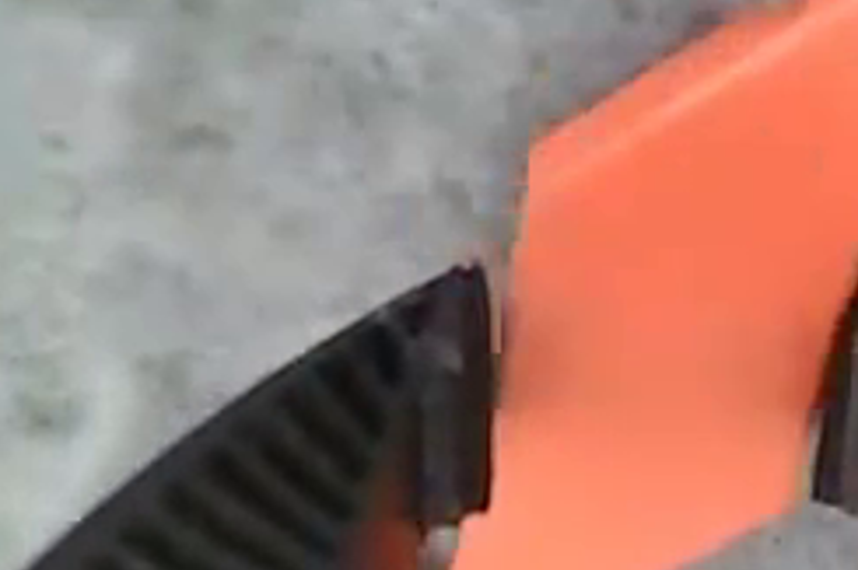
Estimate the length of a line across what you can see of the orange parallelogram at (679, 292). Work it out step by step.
True span: about 2.5 cm
Opposite edges: (511, 245), (834, 337)
Span in pixels = sqrt((834 - 511)^2 + (337 - 245)^2) = 336 px
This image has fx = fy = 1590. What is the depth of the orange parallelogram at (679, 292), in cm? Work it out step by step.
Depth = focal length * true span / span in pixels = 1590 * 2.5 / 336 = 11.8 cm
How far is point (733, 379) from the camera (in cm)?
11.8
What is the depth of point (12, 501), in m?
0.13
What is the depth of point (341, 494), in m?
0.10
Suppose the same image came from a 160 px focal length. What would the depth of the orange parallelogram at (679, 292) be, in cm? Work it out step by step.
Depth = focal length * true span / span in pixels = 160 * 2.5 / 336 = 1.2 cm
